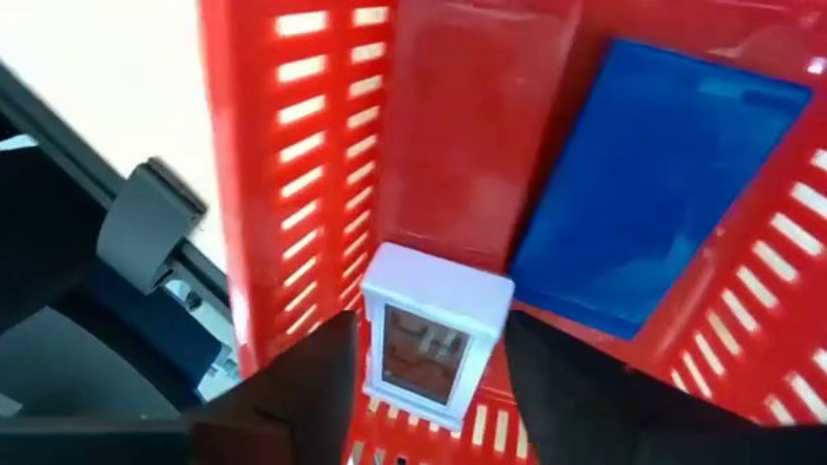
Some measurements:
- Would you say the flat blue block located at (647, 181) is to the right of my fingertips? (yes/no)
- yes
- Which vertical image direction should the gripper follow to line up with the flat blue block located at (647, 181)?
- up
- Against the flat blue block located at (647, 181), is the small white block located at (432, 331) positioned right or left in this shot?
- left
